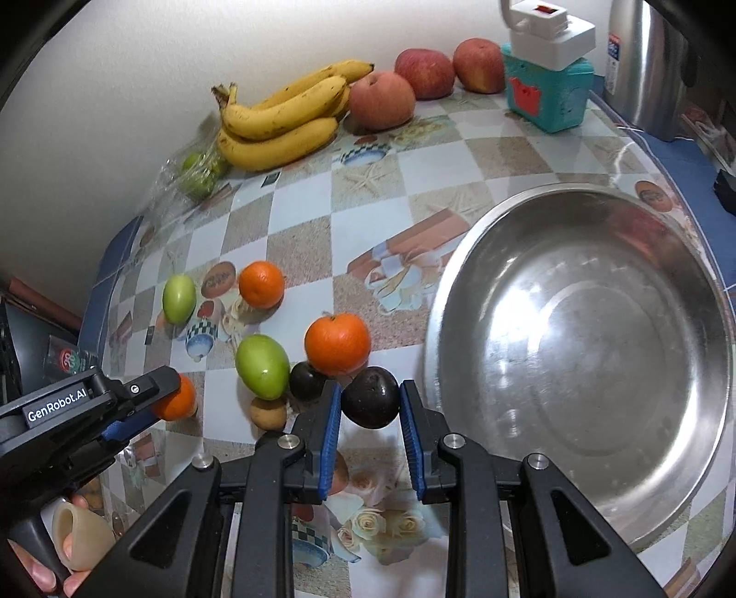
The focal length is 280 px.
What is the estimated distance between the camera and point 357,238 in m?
0.21

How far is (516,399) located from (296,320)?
0.16 m

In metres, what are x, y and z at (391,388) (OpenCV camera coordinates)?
(0.011, 0.032, 0.122)

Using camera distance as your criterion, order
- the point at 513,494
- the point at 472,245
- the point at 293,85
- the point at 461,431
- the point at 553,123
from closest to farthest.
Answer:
the point at 513,494, the point at 461,431, the point at 472,245, the point at 553,123, the point at 293,85

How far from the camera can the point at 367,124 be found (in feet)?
0.83

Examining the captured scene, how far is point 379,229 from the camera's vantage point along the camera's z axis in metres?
0.21

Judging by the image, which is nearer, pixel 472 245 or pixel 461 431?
pixel 461 431

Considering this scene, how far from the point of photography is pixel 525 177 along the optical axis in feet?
0.61

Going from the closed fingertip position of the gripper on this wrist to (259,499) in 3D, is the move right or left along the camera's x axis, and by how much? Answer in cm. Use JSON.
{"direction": "left", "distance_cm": 2.7}

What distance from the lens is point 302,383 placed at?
0.17 metres

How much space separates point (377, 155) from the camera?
24.5 centimetres

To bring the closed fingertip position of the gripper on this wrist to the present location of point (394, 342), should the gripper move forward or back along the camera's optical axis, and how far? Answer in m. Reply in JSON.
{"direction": "forward", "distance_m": 0.051}

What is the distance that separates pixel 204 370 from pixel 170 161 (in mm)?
423

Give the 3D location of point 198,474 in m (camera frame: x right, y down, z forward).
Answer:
(-0.047, 0.044, 0.060)

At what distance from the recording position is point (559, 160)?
0.599ft

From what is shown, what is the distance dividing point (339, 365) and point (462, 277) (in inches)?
3.33

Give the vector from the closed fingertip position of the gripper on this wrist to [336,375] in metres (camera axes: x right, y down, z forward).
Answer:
(-0.019, -0.002, 0.036)

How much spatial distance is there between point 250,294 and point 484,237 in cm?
16.5

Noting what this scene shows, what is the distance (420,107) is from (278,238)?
230 mm

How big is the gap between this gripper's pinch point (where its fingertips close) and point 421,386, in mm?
48

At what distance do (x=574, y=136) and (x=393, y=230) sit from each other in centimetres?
22.9

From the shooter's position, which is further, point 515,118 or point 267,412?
point 515,118

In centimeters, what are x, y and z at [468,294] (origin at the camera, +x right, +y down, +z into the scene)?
(5.8, -1.3, 15.3)

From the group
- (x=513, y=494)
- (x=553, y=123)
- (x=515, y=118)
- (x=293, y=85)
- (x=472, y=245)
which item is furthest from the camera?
(x=293, y=85)

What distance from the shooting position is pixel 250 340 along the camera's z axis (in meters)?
0.18

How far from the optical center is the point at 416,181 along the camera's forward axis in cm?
21.8

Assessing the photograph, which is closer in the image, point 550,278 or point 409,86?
point 550,278
